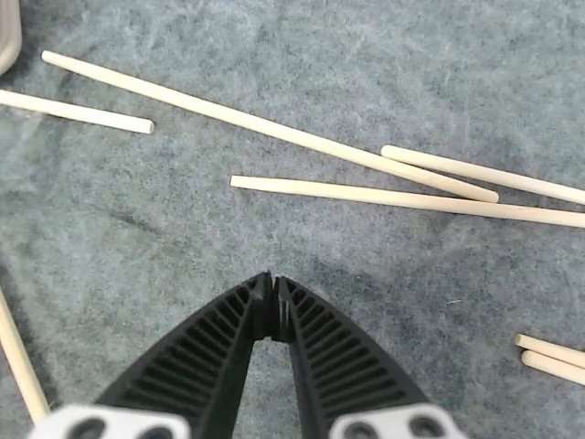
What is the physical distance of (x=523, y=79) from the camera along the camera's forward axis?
0.605 ft

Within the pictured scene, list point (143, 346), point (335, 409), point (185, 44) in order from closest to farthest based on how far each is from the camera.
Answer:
point (335, 409) < point (143, 346) < point (185, 44)

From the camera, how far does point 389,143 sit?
0.174 m

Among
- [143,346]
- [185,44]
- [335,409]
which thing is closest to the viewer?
[335,409]

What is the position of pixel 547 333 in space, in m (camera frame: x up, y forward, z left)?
(-0.044, 0.154, -0.096)

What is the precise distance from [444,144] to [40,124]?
0.167 meters

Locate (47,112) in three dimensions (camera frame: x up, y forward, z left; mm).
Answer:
(43, 171, 99)

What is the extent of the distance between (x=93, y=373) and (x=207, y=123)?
0.340 ft

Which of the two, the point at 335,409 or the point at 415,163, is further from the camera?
the point at 415,163

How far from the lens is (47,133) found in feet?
0.558

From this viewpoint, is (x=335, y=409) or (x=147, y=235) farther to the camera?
(x=147, y=235)

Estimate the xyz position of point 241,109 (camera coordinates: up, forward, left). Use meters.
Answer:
(0.045, 0.176, 0.020)

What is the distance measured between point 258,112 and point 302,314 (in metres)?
0.095

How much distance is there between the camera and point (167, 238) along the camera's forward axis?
0.160 m

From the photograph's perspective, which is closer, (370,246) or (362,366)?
(362,366)

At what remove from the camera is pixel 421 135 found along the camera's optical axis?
0.175 m

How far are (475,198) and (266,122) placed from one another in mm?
90

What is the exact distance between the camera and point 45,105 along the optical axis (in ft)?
0.562

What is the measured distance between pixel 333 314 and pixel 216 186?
8.1cm

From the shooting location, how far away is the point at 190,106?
0.571 ft

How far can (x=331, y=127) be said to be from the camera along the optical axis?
0.575 ft

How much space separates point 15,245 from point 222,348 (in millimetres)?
109

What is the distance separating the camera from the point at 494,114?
0.179 meters
